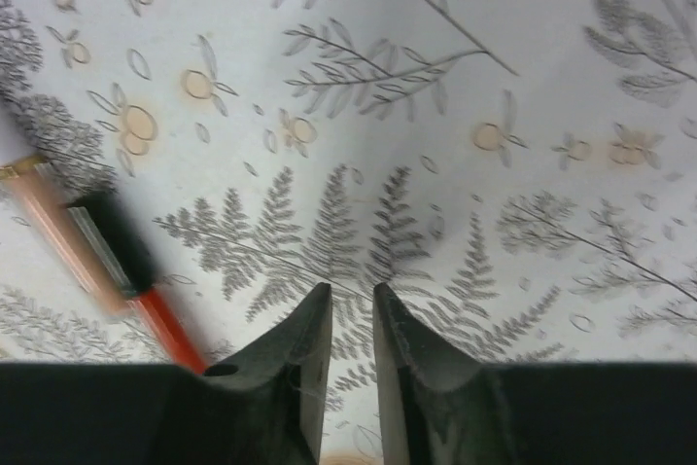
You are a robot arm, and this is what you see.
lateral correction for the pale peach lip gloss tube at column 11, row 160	Left.
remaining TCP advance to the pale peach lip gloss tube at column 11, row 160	3.0 centimeters.
